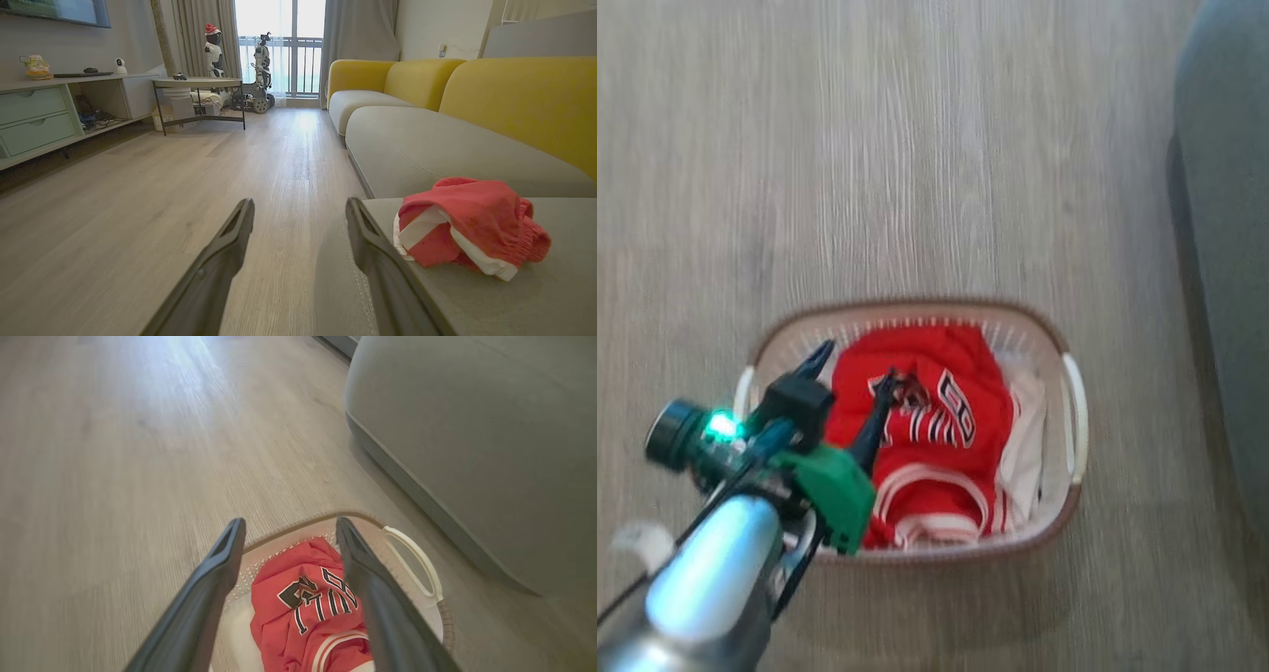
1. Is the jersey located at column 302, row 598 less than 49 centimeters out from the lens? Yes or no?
yes
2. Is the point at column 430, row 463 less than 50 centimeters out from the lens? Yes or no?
yes
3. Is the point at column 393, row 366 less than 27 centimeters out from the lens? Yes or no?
no
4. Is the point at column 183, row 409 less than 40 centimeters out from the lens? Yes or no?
no
